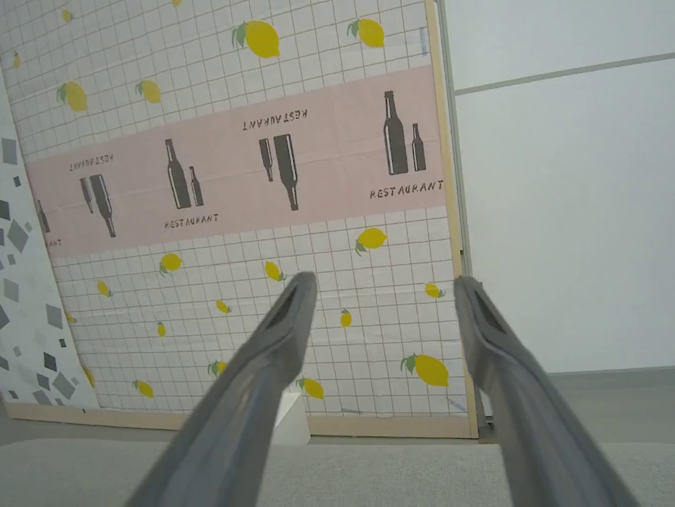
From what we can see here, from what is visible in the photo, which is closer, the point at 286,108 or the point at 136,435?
the point at 286,108

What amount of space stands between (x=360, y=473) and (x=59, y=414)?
1334 mm

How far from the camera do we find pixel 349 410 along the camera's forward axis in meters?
0.869

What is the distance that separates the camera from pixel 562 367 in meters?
0.826

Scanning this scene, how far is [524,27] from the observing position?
70.0 centimetres

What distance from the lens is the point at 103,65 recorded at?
0.893 m

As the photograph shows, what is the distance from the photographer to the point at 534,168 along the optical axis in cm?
75.5

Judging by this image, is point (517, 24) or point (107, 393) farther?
point (107, 393)

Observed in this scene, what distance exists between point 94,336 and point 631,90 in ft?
5.034

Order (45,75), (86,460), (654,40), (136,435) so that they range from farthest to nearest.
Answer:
1. (136,435)
2. (45,75)
3. (654,40)
4. (86,460)

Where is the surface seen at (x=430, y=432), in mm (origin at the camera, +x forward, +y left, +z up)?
(803, -220, -422)

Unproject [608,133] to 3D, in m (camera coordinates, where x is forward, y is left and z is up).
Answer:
(0.695, -0.590, 0.262)

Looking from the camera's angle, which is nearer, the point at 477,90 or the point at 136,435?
the point at 477,90

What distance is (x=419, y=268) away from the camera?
0.744 m

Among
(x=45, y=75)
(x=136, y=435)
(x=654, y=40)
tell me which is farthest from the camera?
(x=136, y=435)

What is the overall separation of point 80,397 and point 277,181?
0.997m

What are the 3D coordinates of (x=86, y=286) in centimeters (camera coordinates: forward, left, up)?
(106.3, 71.8, -9.6)

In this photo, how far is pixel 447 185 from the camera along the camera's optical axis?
694 mm

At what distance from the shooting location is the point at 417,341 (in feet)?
2.543

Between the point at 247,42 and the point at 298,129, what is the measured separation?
0.217m

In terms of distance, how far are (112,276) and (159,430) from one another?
0.478 meters

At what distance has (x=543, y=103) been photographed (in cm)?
72.1

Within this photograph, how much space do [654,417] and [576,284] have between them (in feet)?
1.082
